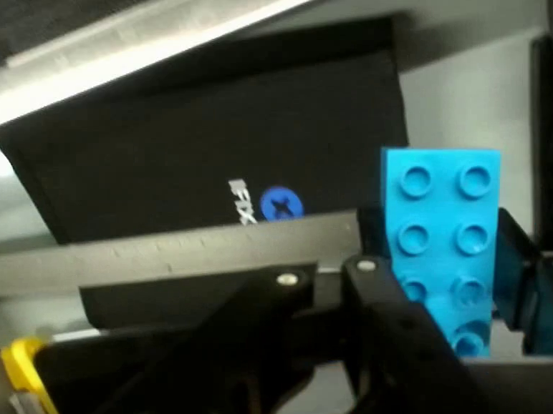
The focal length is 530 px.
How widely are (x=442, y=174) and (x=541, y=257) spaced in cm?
3.6

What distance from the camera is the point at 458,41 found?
0.26 metres

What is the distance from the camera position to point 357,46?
0.813ft

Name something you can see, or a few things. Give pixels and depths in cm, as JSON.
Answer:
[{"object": "metal strip", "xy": [167, 252], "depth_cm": 28.3}, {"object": "black case", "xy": [203, 139], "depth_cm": 27.2}]

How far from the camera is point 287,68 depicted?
0.834 ft

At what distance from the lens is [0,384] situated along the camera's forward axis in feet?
1.15

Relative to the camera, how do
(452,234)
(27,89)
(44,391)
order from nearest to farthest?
(452,234) → (27,89) → (44,391)

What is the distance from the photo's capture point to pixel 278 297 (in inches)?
4.40

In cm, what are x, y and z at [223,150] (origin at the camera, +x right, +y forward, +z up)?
(-2.6, 27.2, 2.9)

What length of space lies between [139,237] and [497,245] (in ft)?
0.63

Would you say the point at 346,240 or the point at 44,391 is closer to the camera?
the point at 346,240

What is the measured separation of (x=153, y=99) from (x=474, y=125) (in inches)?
6.46

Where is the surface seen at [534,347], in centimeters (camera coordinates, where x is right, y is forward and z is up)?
(6.5, 12.5, -3.6)

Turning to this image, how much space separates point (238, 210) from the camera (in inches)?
11.07

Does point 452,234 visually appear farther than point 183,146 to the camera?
No

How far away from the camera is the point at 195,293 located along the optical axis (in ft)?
0.96

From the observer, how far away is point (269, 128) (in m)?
0.27

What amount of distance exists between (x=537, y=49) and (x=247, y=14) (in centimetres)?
14.1
